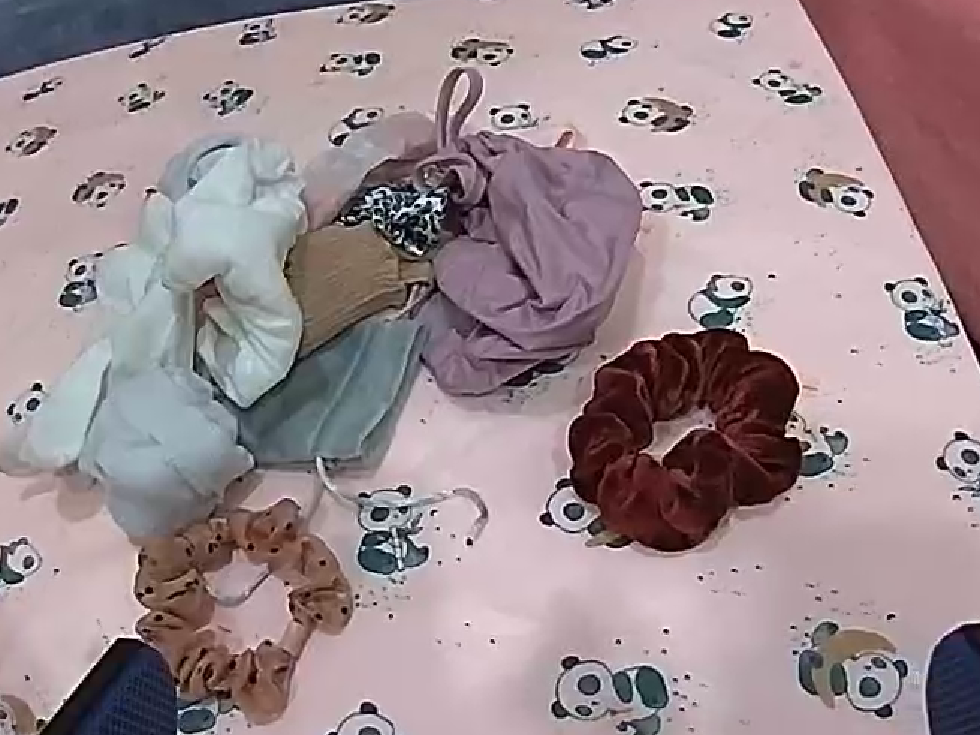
If the camera rolled a full turn around its lens axis, which side of the image would the tan dotted scrunchie at pixel (171, 572) be on, left or right?
a. left
b. right
a. left
Which way, left or right in the camera's view, would the dark red velvet scrunchie at pixel (736, 464) move if kicked on the side turned toward the tan dotted scrunchie at pixel (171, 572)?
a. right
b. left
a. right
Is it wrong to say that the dark red velvet scrunchie at pixel (736, 464) sits left of the grey face mask at pixel (337, 403) from the camera's point of view?
a. yes
b. no
a. yes
Cropping in from just one edge, from which edge, bottom or top, would the grey face mask at pixel (337, 403) survive longer than the tan dotted scrunchie at pixel (171, 572)?
a. bottom
b. top
a. bottom
If the photo is trimmed a little at a time from the bottom, which of the tan dotted scrunchie at pixel (171, 572) or the grey face mask at pixel (337, 403) gets cut off first?
a. the grey face mask
b. the tan dotted scrunchie
b. the tan dotted scrunchie
